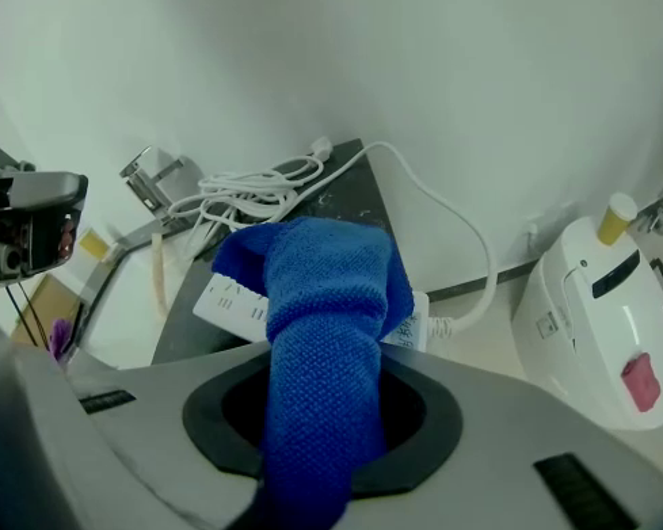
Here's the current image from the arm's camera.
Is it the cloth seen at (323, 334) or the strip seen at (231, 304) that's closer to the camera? the cloth
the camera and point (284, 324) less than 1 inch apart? no
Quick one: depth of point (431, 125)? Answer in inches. 14.4 inches
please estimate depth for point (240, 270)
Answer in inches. 4.2 inches
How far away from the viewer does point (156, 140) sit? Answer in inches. 13.5 inches
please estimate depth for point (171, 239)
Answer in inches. 18.6 inches
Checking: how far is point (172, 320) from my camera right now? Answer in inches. 9.0 inches
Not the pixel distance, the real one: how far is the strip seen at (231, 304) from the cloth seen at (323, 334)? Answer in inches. 5.6 inches
